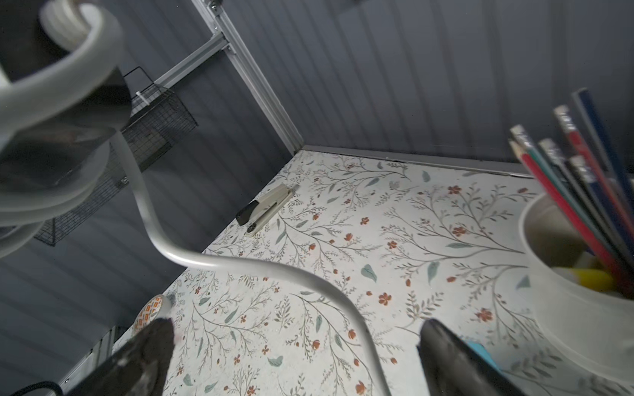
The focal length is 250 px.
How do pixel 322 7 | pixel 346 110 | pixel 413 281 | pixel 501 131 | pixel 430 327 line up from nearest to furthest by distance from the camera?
pixel 430 327, pixel 413 281, pixel 501 131, pixel 322 7, pixel 346 110

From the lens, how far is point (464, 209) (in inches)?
14.69

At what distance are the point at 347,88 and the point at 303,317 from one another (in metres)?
0.424

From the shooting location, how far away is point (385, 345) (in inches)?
12.16

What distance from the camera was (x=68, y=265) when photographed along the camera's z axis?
0.581 m

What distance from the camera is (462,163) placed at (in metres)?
0.430

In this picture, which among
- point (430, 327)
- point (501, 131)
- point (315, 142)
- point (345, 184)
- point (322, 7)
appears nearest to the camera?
point (430, 327)

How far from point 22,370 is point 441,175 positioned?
40.00 inches

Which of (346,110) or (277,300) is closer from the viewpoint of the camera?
(277,300)

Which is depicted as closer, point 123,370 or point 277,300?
point 123,370

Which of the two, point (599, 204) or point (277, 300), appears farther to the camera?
point (277, 300)

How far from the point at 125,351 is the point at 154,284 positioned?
781mm

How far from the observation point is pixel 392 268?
0.369 m

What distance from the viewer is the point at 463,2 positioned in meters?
0.304

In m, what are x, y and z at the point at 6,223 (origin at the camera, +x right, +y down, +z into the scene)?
(-0.113, 0.009, 0.084)

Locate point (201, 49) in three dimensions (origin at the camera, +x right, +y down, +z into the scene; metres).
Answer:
(-0.310, -0.371, 0.642)

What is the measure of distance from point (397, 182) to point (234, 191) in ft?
1.684

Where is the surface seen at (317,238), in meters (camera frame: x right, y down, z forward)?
(-0.003, 0.071, 0.490)

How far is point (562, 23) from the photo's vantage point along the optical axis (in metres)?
0.266

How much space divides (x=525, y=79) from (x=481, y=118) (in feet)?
0.249

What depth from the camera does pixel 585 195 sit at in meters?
0.196

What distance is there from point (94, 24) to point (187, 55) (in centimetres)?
71.9

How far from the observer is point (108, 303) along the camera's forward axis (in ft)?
2.123
